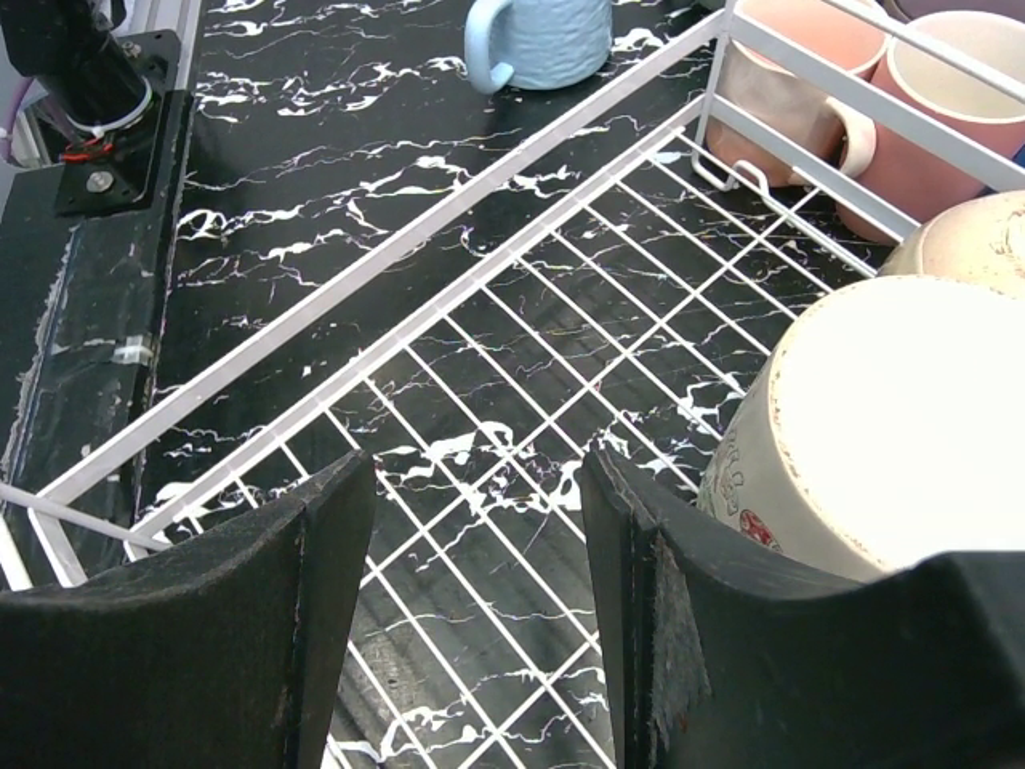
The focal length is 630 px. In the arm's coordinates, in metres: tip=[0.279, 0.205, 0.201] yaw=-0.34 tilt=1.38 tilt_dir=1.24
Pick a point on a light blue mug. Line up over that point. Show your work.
Light blue mug: at (524, 44)
Where the gripper would land: (520, 602)
Gap right in the image ~ 0.014 m
Gap up in the image ~ 0.362 m
Image right, in the arm's axes = (cos(yaw), sin(yaw)) = (cos(-0.34), sin(-0.34)) = (0.943, -0.333)
Image up, in the arm's axes = (-sin(yaw), cos(yaw)) = (0.333, 0.943)
Move = gap right * image right + gap up * image up = 0.014 * (0.943, -0.333) + 0.362 * (0.333, 0.943) = (0.134, 0.337) m
Target = tip + move = (0.279, 0.205) + (0.134, 0.337) = (0.413, 0.542) m
Distance to move = sqrt(0.134**2 + 0.337**2) = 0.363 m
Already lined up (within 0.02 m)? 0.363 >= 0.02, so no
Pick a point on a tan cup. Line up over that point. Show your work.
Tan cup: at (867, 460)
Where the gripper would land: (520, 602)
Gap right in the image ~ 0.102 m
Gap up in the image ~ 0.005 m
Image right, in the arm's axes = (cos(yaw), sin(yaw)) = (cos(-0.34), sin(-0.34)) = (0.943, -0.333)
Image up, in the arm's axes = (-sin(yaw), cos(yaw)) = (0.333, 0.943)
Move = gap right * image right + gap up * image up = 0.102 * (0.943, -0.333) + 0.005 * (0.333, 0.943) = (0.098, -0.029) m
Target = tip + move = (0.279, 0.205) + (0.098, -0.029) = (0.377, 0.176) m
Distance to move = sqrt(0.098**2 + (-0.029)**2) = 0.102 m
Already lined up (within 0.02 m)? 0.102 >= 0.02, so no
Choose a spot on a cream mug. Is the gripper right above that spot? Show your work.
Cream mug: at (756, 84)
Where the gripper would land: (520, 602)
Gap right in the image ~ 0.142 m
Gap up in the image ~ 0.257 m
Image right, in the arm's axes = (cos(yaw), sin(yaw)) = (cos(-0.34), sin(-0.34)) = (0.943, -0.333)
Image up, in the arm's axes = (-sin(yaw), cos(yaw)) = (0.333, 0.943)
Move = gap right * image right + gap up * image up = 0.142 * (0.943, -0.333) + 0.257 * (0.333, 0.943) = (0.219, 0.195) m
Target = tip + move = (0.279, 0.205) + (0.219, 0.195) = (0.498, 0.400) m
Distance to move = sqrt(0.219**2 + 0.195**2) = 0.293 m
Lined up (within 0.02 m)? 0.293 >= 0.02, so no
